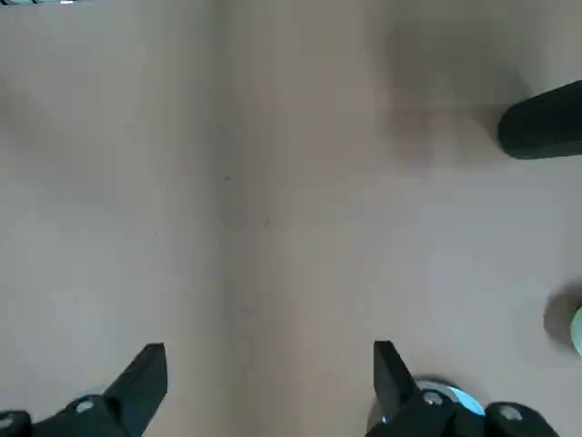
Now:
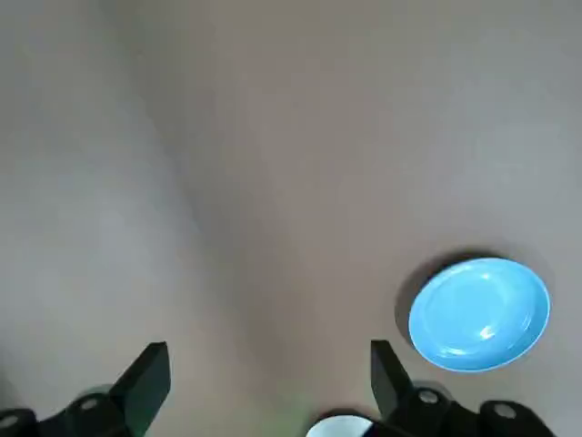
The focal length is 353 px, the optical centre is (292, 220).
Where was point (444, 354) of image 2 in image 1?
out of view
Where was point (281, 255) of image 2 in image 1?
[289, 353]
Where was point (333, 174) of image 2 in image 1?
[344, 298]
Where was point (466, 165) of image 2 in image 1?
[440, 314]
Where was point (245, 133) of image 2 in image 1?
[289, 254]
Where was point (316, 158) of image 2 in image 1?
[335, 284]
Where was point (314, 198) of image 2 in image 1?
[326, 313]
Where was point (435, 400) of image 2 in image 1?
on the gripper
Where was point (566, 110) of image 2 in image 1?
[508, 292]
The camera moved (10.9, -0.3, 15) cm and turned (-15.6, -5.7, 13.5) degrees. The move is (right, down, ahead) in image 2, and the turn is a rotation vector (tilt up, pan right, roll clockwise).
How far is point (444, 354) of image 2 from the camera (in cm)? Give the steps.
In image 1: out of view, so can't triangulate
Depth by eye ~ 54.4 cm
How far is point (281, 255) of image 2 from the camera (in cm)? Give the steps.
In image 1: (289, 353)
Lens distortion: small
With the camera's turn undone = (289, 353) rotated by (15.6, 5.7, -13.5) degrees = (342, 246)
Parallax in x = 342 - 281 = 61 px
Pixels from centre = 342 - 292 = 50 px
Depth = (focal length * move right - pixels from centre * move ahead) / parallax = (353 * 10.9 - 50 * 15) / 61 = (3847.7 - 750) / 61 = 3097.7 / 61 = 50.8 cm
